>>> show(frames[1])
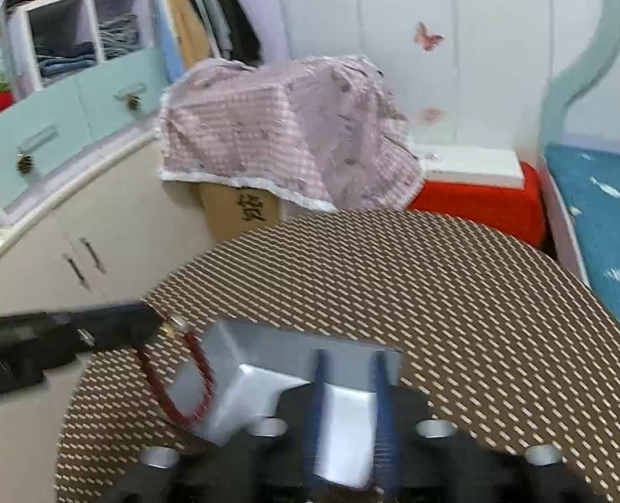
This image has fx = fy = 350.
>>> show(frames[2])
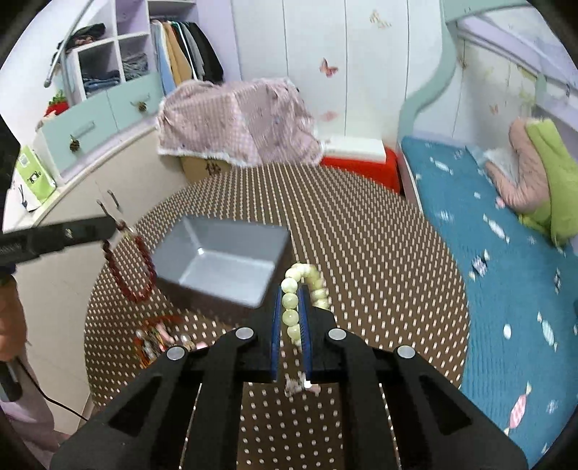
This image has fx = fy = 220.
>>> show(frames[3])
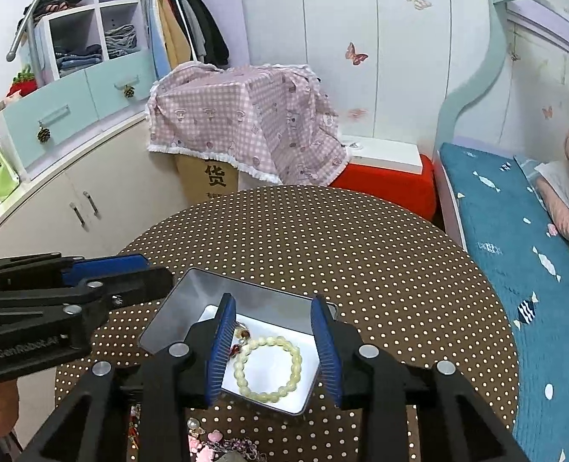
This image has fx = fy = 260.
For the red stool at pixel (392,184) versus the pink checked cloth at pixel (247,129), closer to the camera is the pink checked cloth.
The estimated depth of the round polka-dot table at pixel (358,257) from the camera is 328 mm.
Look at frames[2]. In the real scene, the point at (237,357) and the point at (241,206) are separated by 334 mm, point to point.
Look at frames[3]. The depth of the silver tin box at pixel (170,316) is 220 mm.
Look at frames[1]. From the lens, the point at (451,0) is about 1054 mm away.
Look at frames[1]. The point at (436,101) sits 1352 mm from the camera.
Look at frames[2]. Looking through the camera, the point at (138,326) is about 222 mm away.
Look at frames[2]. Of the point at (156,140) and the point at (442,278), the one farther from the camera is the point at (156,140).
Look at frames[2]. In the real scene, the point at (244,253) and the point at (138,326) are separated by 175 mm, point to point.
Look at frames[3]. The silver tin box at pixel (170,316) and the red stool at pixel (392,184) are 1221 mm apart.
